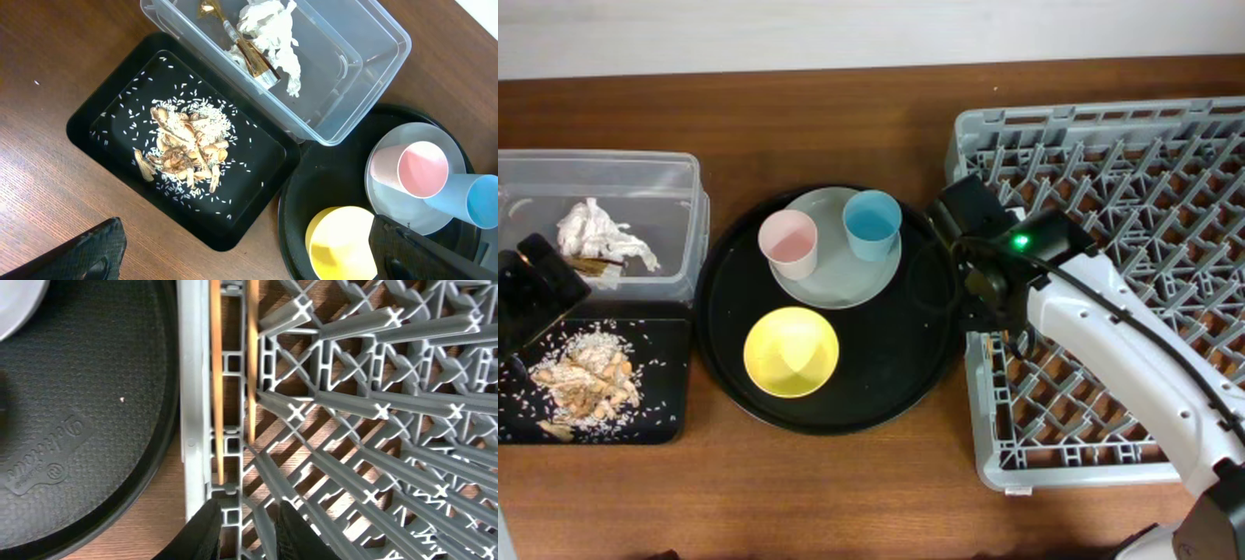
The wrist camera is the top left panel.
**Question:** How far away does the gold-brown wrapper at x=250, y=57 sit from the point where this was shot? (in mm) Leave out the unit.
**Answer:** 344

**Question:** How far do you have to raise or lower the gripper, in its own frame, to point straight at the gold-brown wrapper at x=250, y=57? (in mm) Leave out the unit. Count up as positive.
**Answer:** 23

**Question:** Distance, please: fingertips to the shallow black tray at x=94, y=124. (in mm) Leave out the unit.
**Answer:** 339

